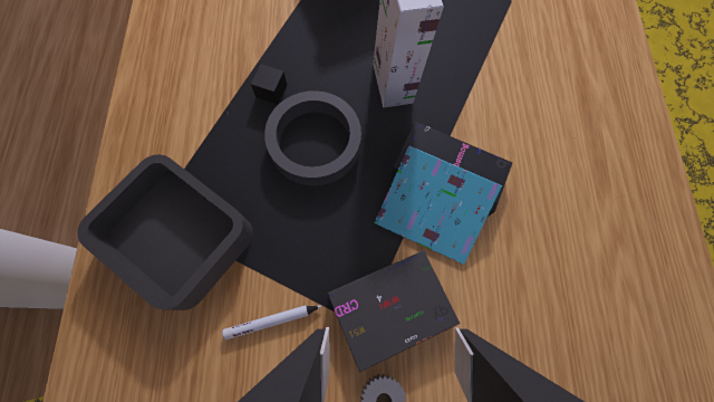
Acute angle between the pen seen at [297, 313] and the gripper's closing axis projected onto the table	16 deg
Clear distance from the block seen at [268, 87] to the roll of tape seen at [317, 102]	14 millimeters
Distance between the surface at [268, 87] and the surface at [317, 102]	54 millimeters
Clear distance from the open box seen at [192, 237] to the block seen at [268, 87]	113 millimeters
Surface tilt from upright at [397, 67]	0 deg
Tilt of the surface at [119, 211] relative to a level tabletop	89 deg
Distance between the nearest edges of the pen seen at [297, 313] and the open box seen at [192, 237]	36 millimeters
